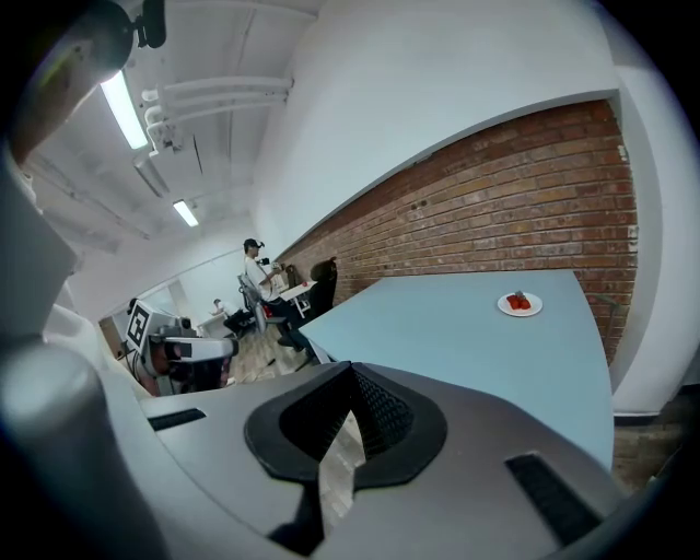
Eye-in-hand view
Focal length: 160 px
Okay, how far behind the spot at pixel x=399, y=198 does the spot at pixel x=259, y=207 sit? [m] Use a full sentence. The range offset of the spot at pixel x=259, y=207 beyond the spot at pixel x=399, y=198 is 2.05m.
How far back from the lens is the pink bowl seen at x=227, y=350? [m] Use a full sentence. I can't tell, because I don't see any pink bowl.
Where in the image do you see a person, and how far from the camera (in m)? x=258, y=275, 1.96m
